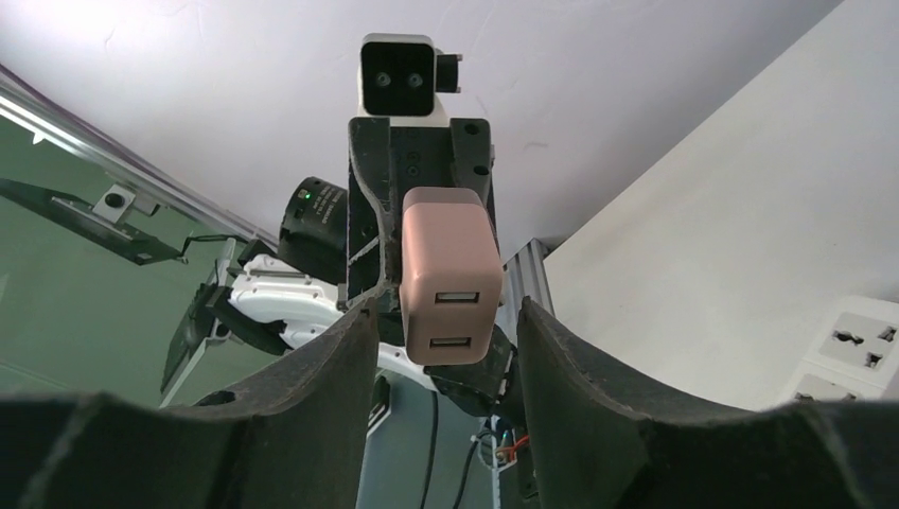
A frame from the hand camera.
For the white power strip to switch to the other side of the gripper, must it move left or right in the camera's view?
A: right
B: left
B
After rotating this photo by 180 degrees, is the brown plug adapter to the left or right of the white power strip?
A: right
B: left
A
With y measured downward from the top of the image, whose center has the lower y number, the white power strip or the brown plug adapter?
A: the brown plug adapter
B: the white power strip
A
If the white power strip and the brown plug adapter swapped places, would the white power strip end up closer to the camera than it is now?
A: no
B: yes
B
